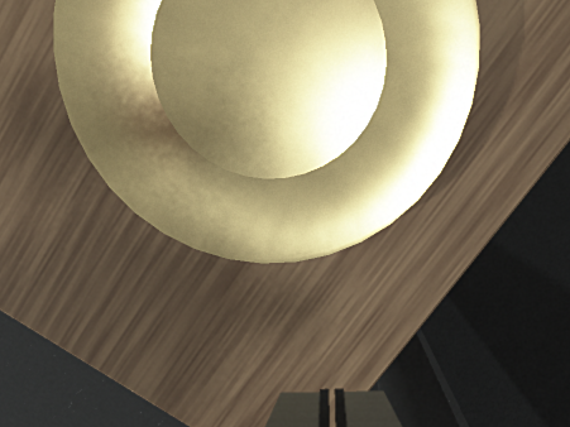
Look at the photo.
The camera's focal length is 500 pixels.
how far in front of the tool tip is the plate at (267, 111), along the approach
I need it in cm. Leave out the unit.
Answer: 24.9
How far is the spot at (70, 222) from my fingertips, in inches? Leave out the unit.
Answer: 12.0
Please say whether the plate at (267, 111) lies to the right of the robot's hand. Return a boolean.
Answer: false
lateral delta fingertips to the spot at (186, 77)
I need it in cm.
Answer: left by 8.9
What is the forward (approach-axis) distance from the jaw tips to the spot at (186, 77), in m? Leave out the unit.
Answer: 0.250
